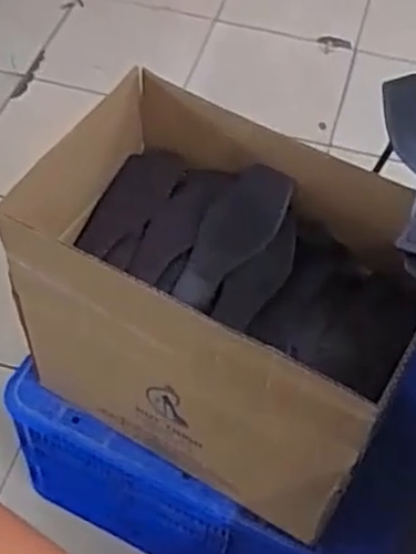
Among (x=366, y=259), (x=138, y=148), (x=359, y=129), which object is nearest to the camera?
(x=366, y=259)

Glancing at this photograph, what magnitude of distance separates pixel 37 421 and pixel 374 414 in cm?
57.9

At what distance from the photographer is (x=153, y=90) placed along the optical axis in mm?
977

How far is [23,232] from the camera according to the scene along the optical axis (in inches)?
32.49

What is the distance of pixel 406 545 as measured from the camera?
43.74 inches

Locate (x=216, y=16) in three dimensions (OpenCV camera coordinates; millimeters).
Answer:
(23, -721, 2143)

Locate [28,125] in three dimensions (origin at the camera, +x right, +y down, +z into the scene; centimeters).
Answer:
(-48.0, -40.5, 207.6)

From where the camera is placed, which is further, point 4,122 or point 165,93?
point 4,122

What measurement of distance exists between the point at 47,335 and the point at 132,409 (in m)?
0.145

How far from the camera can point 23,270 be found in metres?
0.895

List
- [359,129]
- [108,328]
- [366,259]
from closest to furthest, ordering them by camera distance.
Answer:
[108,328]
[366,259]
[359,129]

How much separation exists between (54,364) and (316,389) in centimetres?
44.6

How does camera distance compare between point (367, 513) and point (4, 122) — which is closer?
point (367, 513)

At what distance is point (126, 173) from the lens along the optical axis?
3.343ft

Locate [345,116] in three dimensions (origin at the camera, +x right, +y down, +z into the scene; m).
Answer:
(0.367, -0.427, 2.056)

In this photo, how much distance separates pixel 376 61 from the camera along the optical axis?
1.995 m

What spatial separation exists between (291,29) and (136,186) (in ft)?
4.072

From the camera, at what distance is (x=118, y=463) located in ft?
3.506

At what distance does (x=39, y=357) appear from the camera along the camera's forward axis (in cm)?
106.5

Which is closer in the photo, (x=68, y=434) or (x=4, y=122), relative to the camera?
(x=68, y=434)

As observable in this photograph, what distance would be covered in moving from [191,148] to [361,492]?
56.4 cm

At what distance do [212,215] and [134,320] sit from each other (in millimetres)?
222

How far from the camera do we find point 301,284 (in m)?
0.912
